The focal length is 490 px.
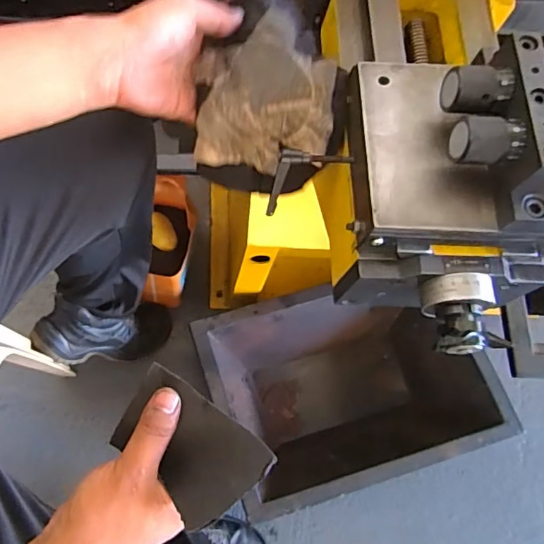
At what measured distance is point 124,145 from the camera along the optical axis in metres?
0.466

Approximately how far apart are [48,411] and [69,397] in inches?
1.86

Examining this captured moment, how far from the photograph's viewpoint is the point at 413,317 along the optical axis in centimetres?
96.7

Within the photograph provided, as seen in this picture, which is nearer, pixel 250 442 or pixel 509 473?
pixel 250 442

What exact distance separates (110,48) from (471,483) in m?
0.972

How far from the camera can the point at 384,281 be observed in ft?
1.325

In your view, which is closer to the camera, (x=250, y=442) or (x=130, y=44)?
(x=250, y=442)

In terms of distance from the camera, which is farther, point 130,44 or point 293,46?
point 293,46

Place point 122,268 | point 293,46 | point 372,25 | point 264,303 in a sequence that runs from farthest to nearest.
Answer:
point 264,303 → point 122,268 → point 372,25 → point 293,46

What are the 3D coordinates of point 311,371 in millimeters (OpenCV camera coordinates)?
(71, 203, 1001)

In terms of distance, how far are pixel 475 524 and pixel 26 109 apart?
1016 mm

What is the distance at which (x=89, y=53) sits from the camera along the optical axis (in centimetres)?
35.4

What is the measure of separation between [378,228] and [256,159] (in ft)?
0.414

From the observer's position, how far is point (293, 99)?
1.412ft

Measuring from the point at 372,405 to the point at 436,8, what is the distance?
27.30 inches

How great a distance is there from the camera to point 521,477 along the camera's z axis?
101.2cm

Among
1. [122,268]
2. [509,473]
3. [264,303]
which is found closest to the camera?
[122,268]

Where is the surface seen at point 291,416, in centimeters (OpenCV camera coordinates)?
(3.1, 28.4, 95.5)

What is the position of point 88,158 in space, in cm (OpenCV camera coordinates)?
(-17.2, -10.4, 44.0)

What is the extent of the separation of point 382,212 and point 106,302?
525mm

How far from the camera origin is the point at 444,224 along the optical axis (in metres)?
0.388

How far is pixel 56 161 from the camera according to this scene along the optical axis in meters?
0.415

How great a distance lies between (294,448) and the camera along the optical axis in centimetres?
91.2
